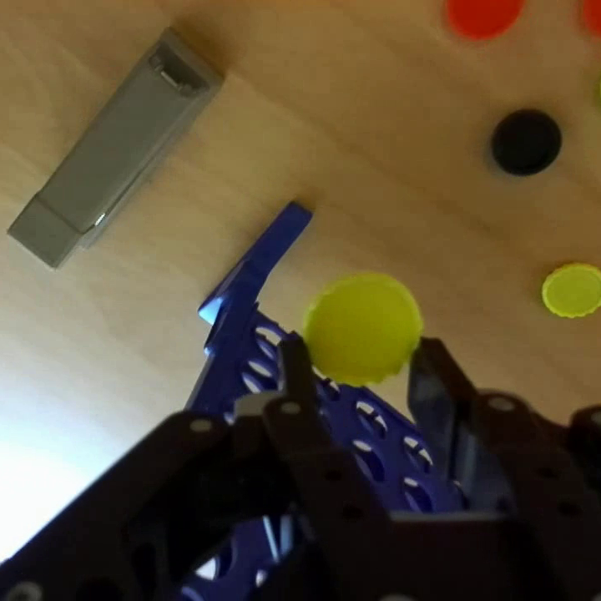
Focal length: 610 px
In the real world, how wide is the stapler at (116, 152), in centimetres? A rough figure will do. about 4 cm
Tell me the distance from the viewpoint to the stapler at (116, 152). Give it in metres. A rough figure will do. about 0.32 m
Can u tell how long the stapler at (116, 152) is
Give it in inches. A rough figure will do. about 5 in
